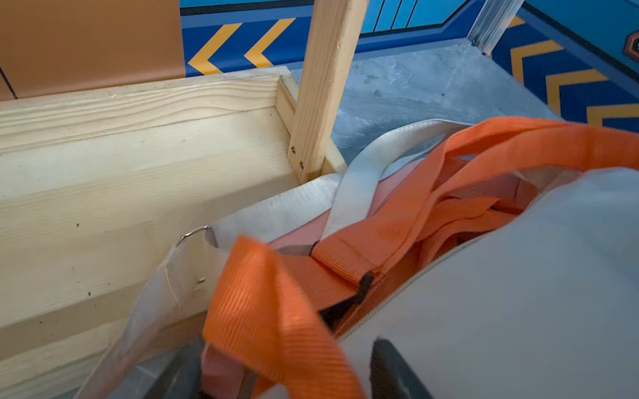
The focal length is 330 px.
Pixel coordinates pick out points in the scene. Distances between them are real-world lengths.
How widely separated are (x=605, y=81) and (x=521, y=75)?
0.134 metres

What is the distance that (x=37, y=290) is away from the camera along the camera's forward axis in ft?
0.807

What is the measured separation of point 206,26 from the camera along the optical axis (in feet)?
1.348

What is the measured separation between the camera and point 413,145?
0.323 meters

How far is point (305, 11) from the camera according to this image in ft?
1.539

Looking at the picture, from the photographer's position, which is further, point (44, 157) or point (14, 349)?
point (44, 157)

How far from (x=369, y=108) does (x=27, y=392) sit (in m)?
0.434

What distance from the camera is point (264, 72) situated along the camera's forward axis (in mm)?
381

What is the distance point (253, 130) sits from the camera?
1.277ft

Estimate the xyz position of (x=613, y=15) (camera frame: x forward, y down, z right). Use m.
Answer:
(0.536, -0.266, 0.446)

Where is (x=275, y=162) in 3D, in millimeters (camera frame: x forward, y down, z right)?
(371, -40, -51)

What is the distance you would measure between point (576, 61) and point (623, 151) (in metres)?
0.427

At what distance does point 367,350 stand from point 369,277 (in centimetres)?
12.4

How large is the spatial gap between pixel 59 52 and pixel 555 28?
0.763m

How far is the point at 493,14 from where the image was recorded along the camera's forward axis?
25.76 inches

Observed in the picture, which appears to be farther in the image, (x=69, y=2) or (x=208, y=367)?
(x=69, y=2)

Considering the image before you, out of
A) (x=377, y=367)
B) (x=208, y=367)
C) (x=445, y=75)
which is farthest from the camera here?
(x=445, y=75)

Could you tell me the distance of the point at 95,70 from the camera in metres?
0.382

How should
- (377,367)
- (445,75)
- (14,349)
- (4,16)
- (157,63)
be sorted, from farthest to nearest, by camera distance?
(445,75)
(157,63)
(4,16)
(14,349)
(377,367)

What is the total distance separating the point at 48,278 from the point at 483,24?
2.584 feet

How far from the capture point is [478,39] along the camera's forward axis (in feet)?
2.276

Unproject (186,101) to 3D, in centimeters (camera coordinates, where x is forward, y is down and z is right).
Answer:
(35.2, -10.2, -14.9)

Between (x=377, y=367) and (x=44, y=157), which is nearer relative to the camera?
(x=377, y=367)
